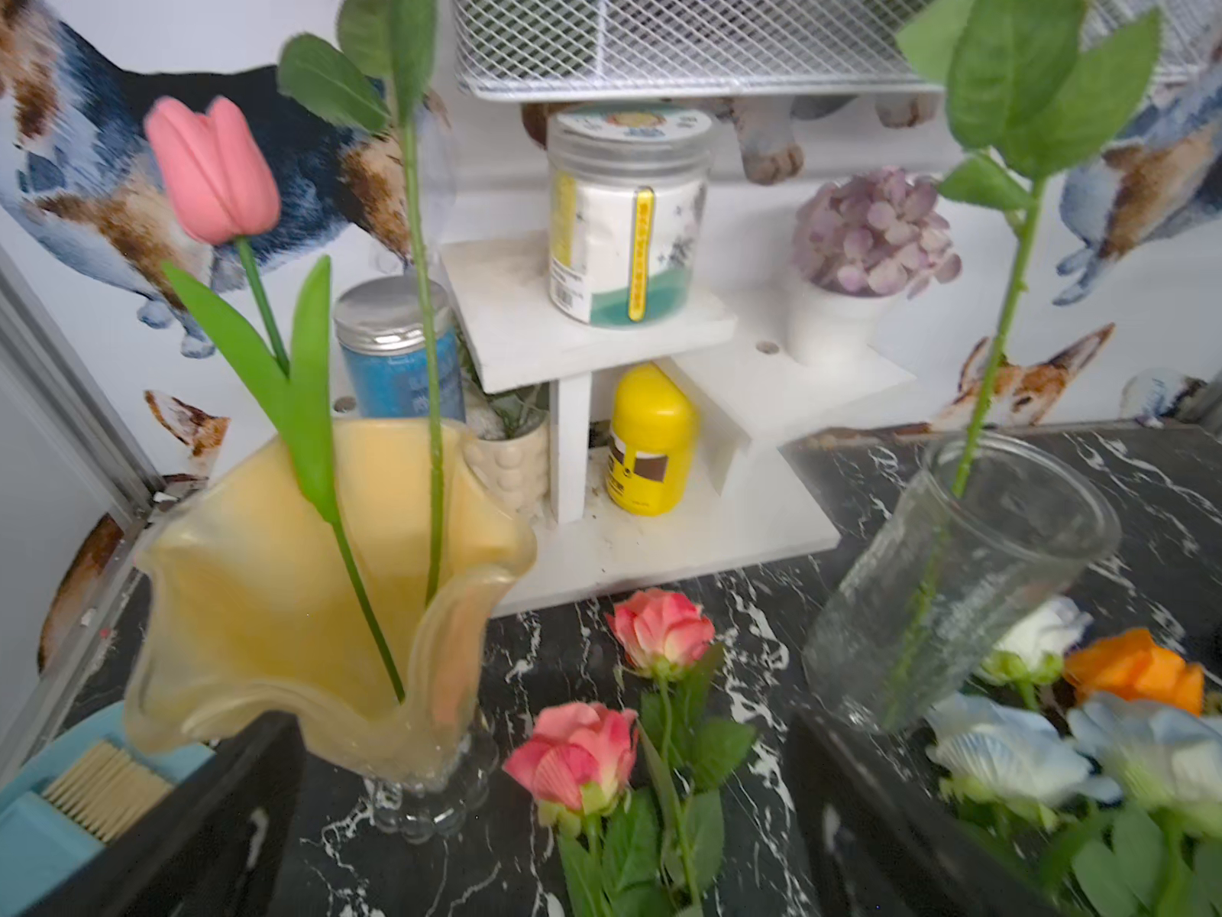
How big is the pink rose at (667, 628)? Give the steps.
Actual size ≈ 6.2 cm
Edges: (626, 654), (700, 609)
Size in the image = sqrt((700 - 626)^2 + (654 - 609)^2) = 87 px
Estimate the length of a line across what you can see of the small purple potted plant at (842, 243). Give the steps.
Actual size ≈ 8.1 cm
Edges: (808, 202), (893, 304)
Size in the image = sqrt((893 - 808)^2 + (304 - 202)^2) = 133 px
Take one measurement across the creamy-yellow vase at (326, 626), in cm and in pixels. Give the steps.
Actual size ≈ 12.8 cm
Edges: (309, 749), (355, 420)
Size in the image = sqrt((355 - 309)^2 + (749 - 420)^2) = 332 px
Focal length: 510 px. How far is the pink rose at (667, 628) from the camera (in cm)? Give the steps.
Depth = focal length * actual size / size in the image = 510 * 6.2 / 87 = 36.3 cm
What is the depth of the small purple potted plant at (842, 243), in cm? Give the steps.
Depth = focal length * actual size / size in the image = 510 * 8.1 / 133 = 31.1 cm
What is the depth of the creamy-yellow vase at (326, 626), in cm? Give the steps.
Depth = focal length * actual size / size in the image = 510 * 12.8 / 332 = 19.7 cm
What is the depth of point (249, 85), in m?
0.343
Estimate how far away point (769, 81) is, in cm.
24.6
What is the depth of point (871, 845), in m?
0.077
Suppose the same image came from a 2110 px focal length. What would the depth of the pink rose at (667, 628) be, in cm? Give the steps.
Depth = focal length * actual size / size in the image = 2110 * 6.2 / 87 = 150.4 cm
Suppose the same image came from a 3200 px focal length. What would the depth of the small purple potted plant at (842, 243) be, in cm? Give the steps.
Depth = focal length * actual size / size in the image = 3200 * 8.1 / 133 = 194.9 cm
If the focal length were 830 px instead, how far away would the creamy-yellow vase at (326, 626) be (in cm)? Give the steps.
Depth = focal length * actual size / size in the image = 830 * 12.8 / 332 = 32.0 cm
